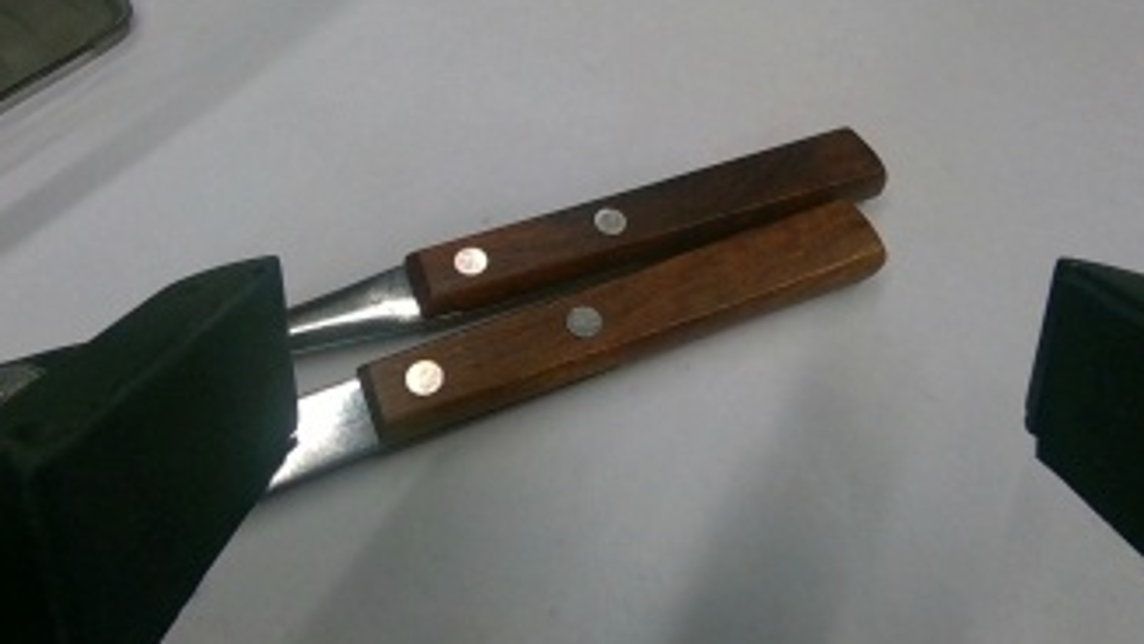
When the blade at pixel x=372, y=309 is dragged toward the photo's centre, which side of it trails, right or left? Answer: Left
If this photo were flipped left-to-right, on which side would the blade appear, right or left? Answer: Right
